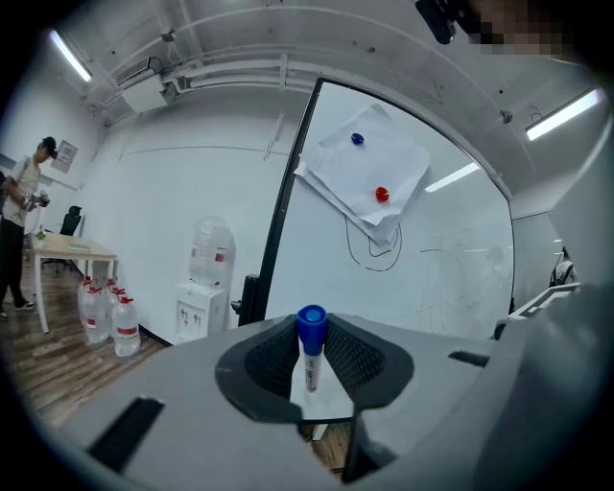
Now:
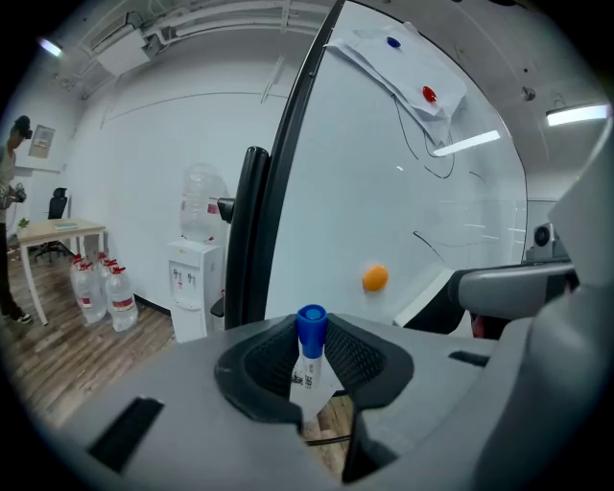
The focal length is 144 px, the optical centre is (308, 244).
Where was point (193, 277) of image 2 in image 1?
[198, 318]
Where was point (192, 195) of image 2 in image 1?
[202, 244]
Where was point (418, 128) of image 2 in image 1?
[364, 237]
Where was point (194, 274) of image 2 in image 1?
[200, 315]
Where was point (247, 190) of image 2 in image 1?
[247, 301]
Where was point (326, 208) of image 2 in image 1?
[292, 307]
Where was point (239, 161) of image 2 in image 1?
[246, 217]
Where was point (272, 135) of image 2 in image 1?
[274, 191]
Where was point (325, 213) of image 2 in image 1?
[291, 310]
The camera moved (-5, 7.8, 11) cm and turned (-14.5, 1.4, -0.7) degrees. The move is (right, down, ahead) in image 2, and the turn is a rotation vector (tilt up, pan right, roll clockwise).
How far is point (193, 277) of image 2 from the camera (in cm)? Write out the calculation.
Match in image 1: (198, 318)
Lens distortion: too large to triangulate
Depth by eye: about 75.0 cm
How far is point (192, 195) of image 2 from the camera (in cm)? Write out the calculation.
Match in image 1: (202, 244)
Lens distortion: too large to triangulate
Depth by eye: about 72.2 cm
